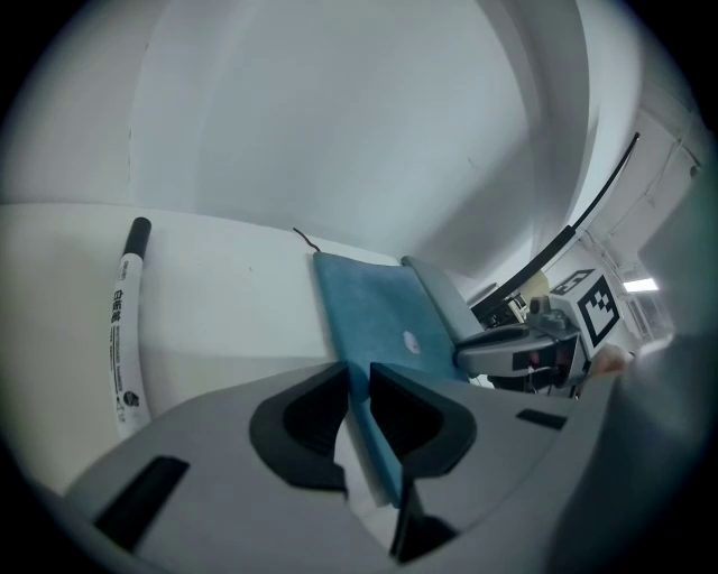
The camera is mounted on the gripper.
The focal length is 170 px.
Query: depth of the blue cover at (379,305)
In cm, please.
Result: about 15.6 cm
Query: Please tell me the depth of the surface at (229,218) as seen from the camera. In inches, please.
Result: about 11.4 in
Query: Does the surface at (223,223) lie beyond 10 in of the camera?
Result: no
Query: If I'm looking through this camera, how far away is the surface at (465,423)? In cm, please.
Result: about 3.9 cm
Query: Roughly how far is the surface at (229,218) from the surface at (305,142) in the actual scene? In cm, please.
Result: about 21.3 cm
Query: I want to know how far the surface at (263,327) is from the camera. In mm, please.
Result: about 105 mm
